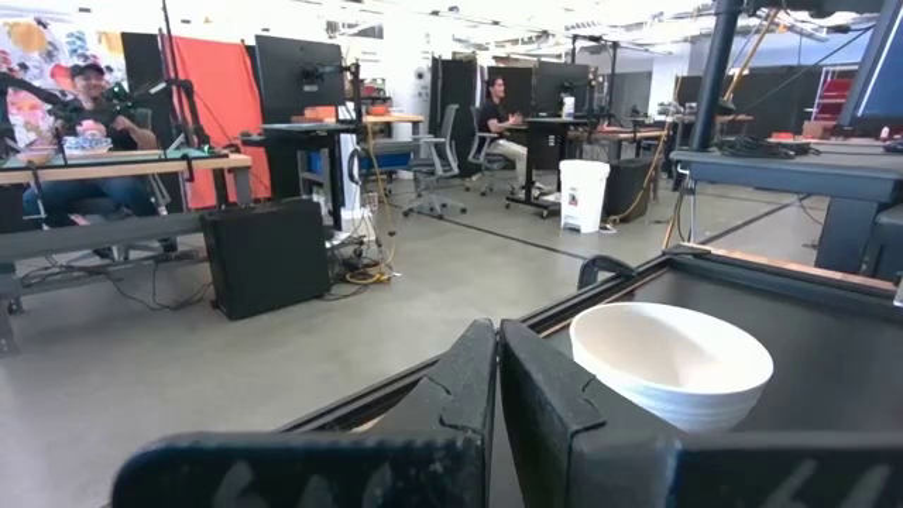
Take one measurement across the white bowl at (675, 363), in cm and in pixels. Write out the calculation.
Physical size ≈ 14.6 cm
Edge pixels: (585, 310), (755, 403)
Apparent size = √((755 - 585)² + (403 - 310)²) = 194 px
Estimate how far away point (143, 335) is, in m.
2.284
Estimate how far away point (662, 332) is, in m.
0.421
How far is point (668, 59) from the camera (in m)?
5.050
